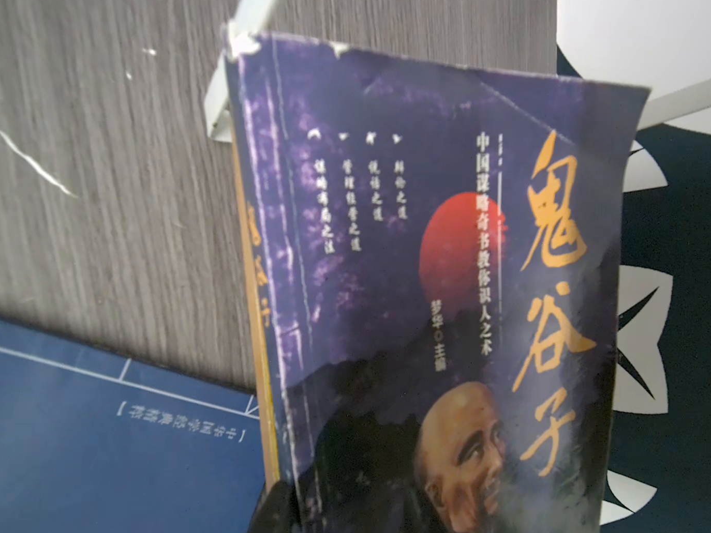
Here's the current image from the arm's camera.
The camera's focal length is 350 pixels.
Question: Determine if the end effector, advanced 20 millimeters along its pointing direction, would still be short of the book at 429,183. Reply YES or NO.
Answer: YES

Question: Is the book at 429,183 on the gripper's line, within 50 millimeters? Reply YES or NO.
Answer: NO

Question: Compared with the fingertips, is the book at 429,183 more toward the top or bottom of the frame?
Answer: top

